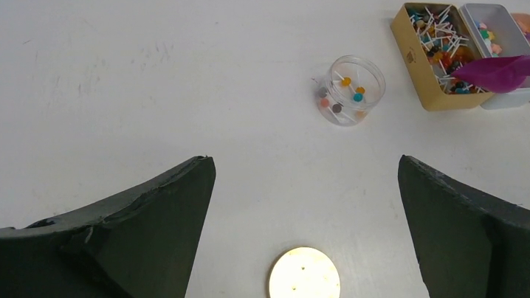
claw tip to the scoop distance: 39 centimeters
